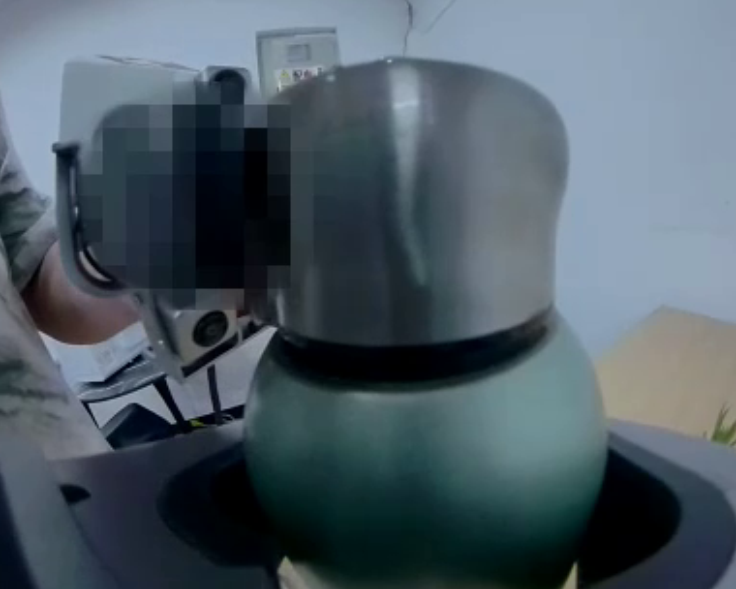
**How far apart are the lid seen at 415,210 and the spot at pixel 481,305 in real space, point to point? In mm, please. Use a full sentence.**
The estimated distance from the spot at pixel 481,305 to the lid seen at 415,210 is 26 mm.

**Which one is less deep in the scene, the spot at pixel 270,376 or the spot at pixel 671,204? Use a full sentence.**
Of the spot at pixel 671,204 and the spot at pixel 270,376, the one nearer the lens is the spot at pixel 270,376.

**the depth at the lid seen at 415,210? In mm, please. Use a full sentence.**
In camera coordinates, the lid seen at 415,210 has a depth of 59 mm.

